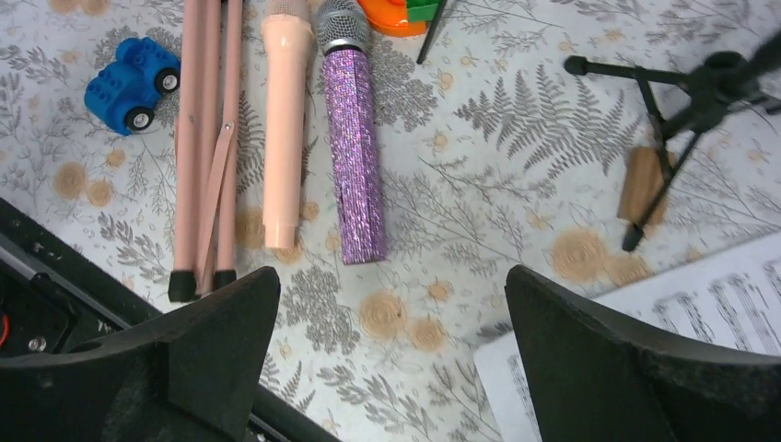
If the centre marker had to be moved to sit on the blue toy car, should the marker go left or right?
left
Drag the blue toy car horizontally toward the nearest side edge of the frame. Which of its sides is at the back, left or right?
right
